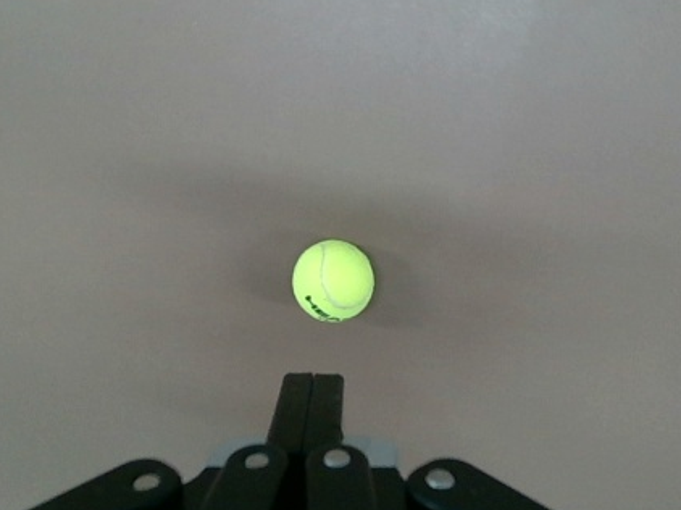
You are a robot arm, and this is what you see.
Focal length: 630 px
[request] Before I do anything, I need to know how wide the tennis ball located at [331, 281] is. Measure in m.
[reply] ~0.066 m
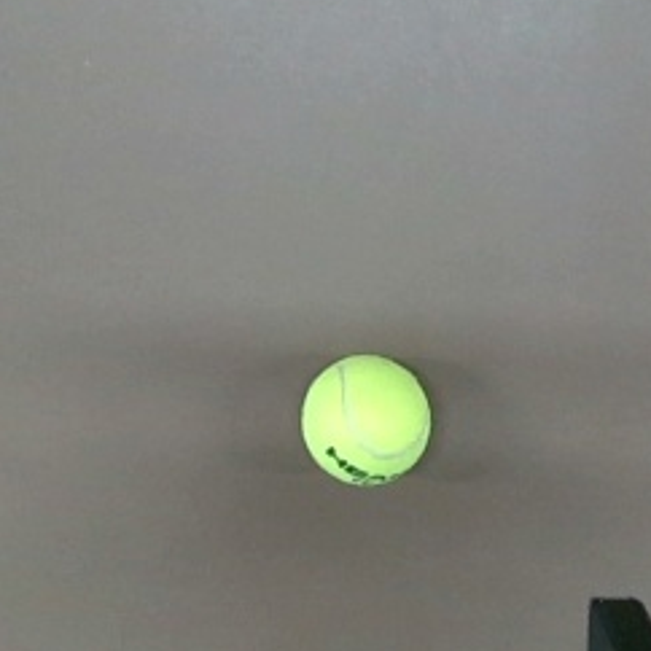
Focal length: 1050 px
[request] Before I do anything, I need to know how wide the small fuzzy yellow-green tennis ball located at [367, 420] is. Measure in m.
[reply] ~0.066 m
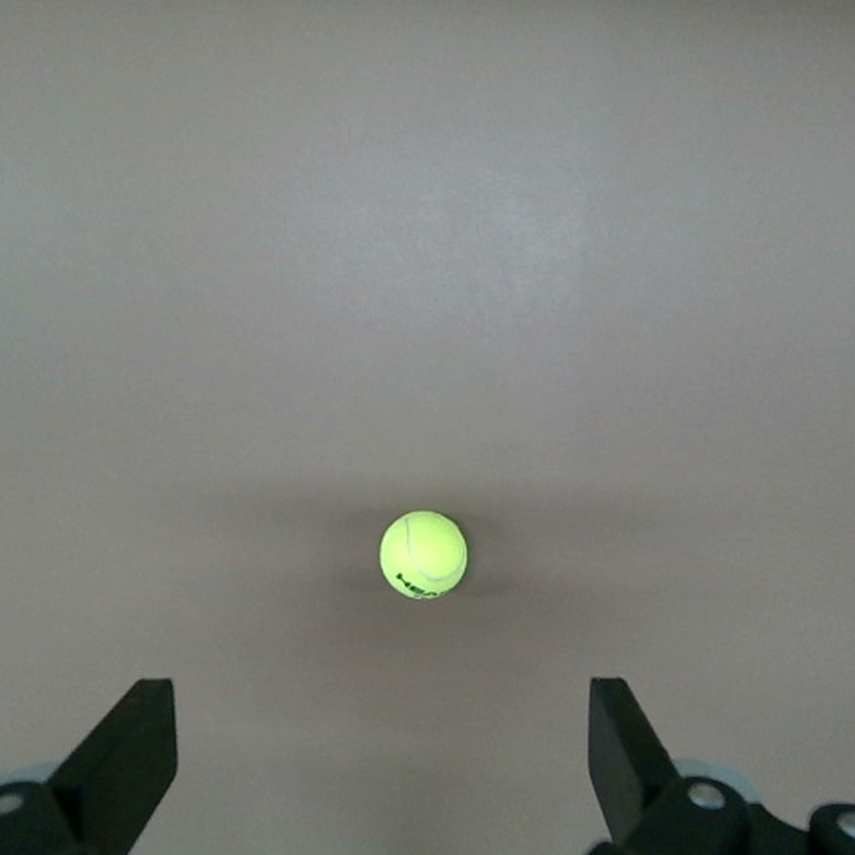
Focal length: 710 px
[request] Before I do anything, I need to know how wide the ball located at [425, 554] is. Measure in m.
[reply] ~0.067 m
